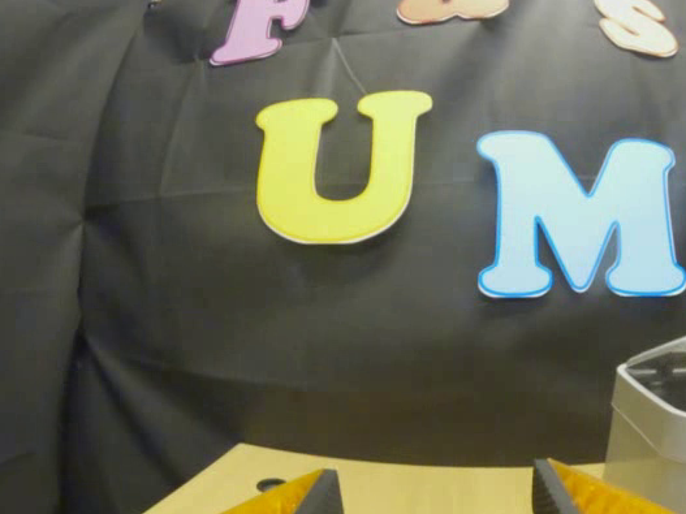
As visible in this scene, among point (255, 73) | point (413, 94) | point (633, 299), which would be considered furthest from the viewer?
point (255, 73)

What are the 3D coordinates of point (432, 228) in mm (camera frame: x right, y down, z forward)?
(159, -60, 732)

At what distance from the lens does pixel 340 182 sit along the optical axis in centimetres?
78.7

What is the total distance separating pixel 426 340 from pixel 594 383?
330 mm

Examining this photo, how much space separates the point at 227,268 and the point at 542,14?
3.059 ft

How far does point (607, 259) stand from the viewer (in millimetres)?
632

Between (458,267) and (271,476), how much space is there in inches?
21.99

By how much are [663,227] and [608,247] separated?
13.1 centimetres

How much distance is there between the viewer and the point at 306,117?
0.818 meters

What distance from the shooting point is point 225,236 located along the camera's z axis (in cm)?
84.3

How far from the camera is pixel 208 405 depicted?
0.828 meters

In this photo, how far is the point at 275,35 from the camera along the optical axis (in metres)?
0.879

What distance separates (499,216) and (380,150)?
26.4 cm

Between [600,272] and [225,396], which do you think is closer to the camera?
[600,272]

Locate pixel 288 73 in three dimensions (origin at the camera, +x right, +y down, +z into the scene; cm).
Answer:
(-14.0, -46.4, 85.1)

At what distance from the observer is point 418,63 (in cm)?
77.5

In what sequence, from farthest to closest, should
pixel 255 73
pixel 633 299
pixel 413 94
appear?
pixel 255 73
pixel 413 94
pixel 633 299

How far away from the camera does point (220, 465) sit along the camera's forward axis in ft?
2.281

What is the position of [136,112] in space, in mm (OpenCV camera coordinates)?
(-576, -443, 969)

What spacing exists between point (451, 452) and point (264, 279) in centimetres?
52.2

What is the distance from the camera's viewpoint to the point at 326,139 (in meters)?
0.805

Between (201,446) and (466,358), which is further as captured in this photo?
(201,446)

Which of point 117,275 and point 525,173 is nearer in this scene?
point 525,173
